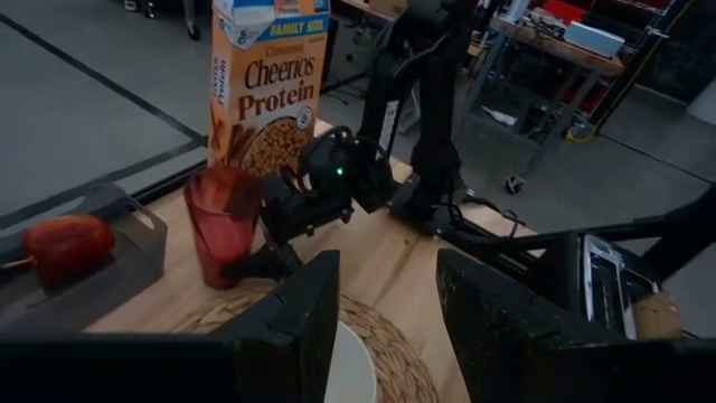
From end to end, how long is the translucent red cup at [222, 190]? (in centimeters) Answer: 16.7 cm
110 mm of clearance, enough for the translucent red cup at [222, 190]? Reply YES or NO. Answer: YES
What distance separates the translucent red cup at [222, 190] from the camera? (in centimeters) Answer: 46.9 cm
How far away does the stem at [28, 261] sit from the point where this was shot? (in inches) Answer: 16.5 in
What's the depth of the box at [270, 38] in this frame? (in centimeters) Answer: 49.6 cm
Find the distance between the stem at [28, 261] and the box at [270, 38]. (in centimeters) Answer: 40.3 cm
